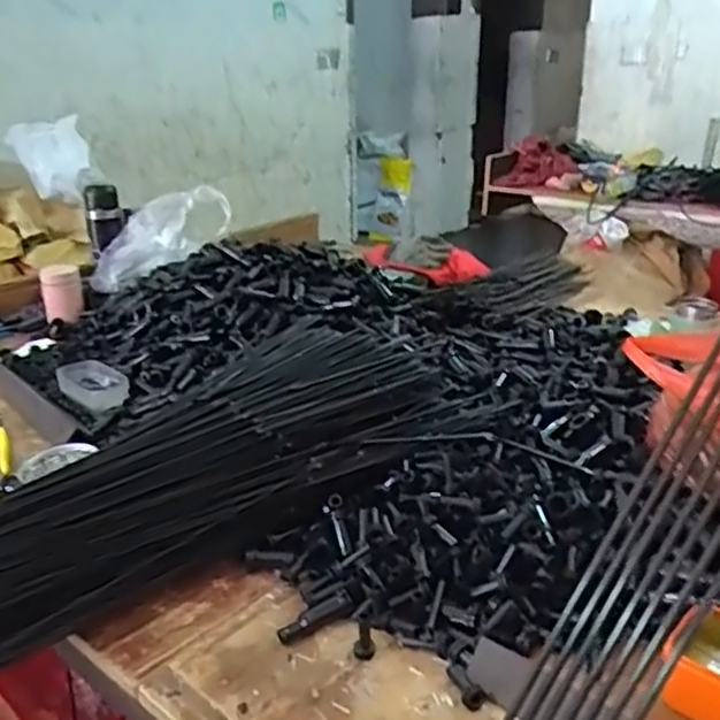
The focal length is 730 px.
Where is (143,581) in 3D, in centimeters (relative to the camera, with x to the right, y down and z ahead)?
(-18.9, 19.3, 63.6)

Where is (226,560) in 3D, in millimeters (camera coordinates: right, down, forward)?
(-124, 185, 673)

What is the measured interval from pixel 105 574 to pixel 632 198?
216.9cm

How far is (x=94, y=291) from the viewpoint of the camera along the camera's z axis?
1.349 metres

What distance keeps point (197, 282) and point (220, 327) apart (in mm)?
144

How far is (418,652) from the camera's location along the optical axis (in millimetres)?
592

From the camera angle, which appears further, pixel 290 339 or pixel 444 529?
pixel 290 339

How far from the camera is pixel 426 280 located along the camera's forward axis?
1.447 m

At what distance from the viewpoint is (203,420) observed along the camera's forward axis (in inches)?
29.50

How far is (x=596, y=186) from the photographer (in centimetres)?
241.7

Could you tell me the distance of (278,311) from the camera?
3.469 feet

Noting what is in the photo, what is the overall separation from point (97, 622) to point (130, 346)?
55.0 cm

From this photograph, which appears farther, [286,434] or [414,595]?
[286,434]

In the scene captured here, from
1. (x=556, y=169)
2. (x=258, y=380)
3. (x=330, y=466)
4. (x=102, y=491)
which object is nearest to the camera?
(x=102, y=491)

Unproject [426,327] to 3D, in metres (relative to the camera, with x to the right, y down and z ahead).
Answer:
(0.102, -0.050, 1.122)

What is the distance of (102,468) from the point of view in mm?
675

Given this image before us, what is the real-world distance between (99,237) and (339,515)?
0.952 m

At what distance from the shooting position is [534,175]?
2.599 meters

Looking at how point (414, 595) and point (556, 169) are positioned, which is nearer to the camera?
point (414, 595)

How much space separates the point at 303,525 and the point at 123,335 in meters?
0.558

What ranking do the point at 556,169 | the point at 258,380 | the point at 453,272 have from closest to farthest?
the point at 258,380, the point at 453,272, the point at 556,169

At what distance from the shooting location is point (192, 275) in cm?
115.9

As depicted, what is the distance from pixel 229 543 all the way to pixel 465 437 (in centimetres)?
27.3
